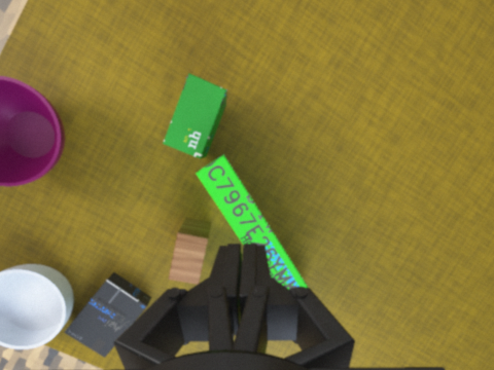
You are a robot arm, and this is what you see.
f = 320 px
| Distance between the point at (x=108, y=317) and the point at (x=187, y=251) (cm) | 13.8 |
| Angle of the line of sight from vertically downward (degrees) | 7 |
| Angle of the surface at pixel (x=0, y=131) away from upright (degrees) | 45 |
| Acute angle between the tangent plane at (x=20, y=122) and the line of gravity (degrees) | 90 |
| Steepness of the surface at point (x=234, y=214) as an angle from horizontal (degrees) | 0 |
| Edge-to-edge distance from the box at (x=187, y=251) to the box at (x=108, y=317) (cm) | 6.0 |
